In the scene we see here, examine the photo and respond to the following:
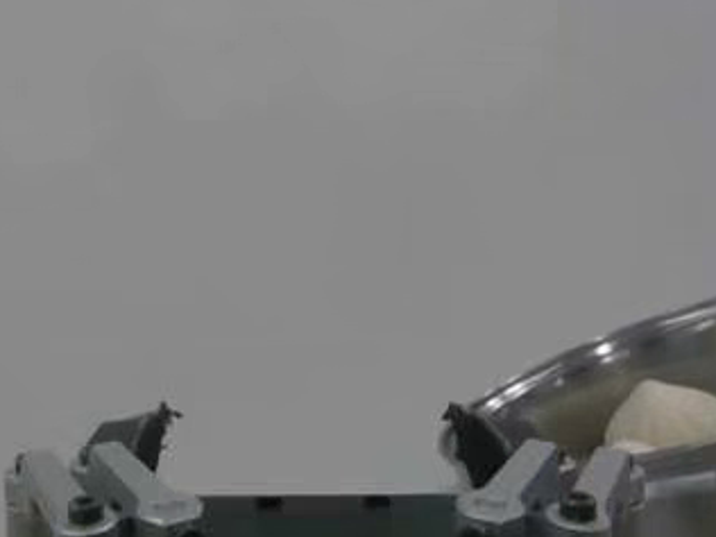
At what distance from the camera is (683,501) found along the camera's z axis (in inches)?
11.43

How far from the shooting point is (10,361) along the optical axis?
0.643 meters

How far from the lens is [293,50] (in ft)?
2.235

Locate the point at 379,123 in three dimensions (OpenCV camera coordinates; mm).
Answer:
(17, -134, 693)

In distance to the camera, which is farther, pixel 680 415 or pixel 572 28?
pixel 572 28

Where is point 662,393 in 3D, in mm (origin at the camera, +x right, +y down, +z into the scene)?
(175, 72, 458)

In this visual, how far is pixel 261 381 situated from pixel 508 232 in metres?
0.265

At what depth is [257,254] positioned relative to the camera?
67.6cm

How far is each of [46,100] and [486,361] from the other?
1.533 ft

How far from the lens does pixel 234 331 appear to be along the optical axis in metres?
0.672

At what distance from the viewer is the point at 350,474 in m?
0.684

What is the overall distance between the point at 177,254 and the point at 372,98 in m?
0.230

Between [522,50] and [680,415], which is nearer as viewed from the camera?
[680,415]

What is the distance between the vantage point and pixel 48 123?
2.127 feet

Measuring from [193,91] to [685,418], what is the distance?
0.472 metres

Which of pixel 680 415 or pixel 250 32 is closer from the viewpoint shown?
pixel 680 415

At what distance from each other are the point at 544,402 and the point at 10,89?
52.2cm

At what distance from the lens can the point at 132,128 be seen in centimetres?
66.0

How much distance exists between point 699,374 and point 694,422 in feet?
0.279

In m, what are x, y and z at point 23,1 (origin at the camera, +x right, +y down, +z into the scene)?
(-0.307, -0.245, 0.645)

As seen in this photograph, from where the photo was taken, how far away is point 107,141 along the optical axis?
65.6cm
